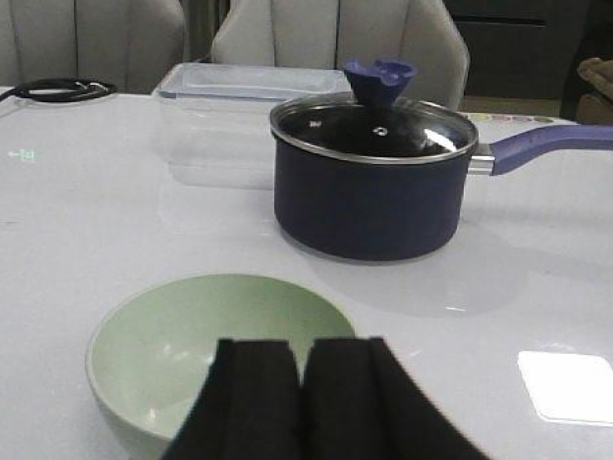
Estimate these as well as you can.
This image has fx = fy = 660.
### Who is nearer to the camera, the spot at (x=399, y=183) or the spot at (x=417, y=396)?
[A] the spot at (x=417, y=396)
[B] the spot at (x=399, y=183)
[A]

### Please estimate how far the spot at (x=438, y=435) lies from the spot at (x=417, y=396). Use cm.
1.0cm

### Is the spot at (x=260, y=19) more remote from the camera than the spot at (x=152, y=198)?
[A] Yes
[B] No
[A]

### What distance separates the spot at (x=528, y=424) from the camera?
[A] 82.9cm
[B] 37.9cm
[B]

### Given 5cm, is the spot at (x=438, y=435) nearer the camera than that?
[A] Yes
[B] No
[B]

